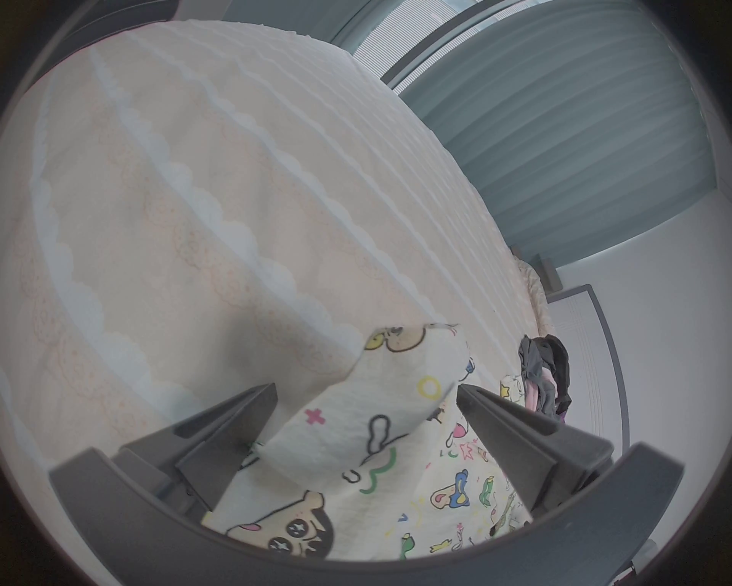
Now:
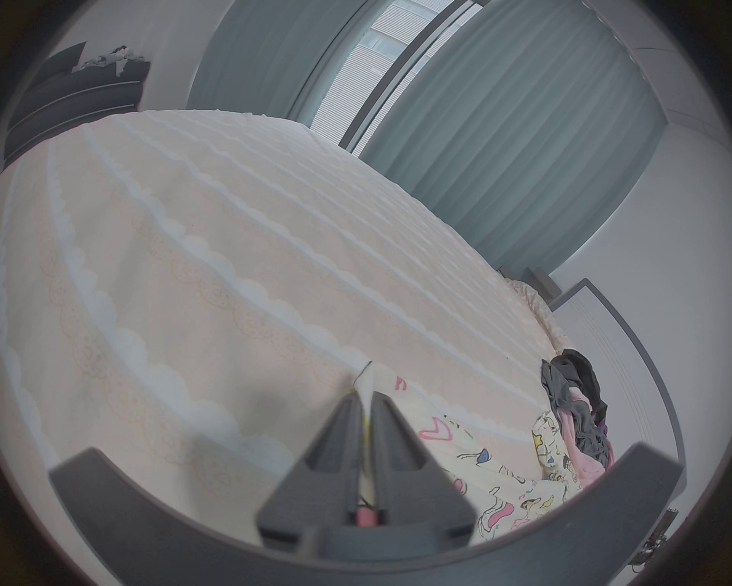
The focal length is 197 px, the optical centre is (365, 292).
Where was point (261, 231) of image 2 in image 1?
[301, 123]
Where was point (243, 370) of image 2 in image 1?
[273, 209]
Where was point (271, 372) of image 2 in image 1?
[295, 218]
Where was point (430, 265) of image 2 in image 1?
[444, 205]
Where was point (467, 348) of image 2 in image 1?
[461, 280]
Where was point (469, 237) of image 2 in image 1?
[490, 206]
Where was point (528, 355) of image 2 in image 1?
[513, 323]
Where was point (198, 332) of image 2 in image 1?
[240, 174]
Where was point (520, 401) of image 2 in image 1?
[495, 350]
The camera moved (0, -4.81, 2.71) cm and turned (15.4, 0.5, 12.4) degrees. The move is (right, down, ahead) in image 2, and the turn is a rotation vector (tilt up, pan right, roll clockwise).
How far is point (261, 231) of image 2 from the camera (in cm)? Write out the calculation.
In image 1: (301, 123)
Lens distortion: too large to triangulate
Depth ≈ 16.4 cm
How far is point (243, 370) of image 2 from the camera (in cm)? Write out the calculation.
In image 1: (273, 209)
Lens distortion: too large to triangulate
Depth ≈ 8.9 cm
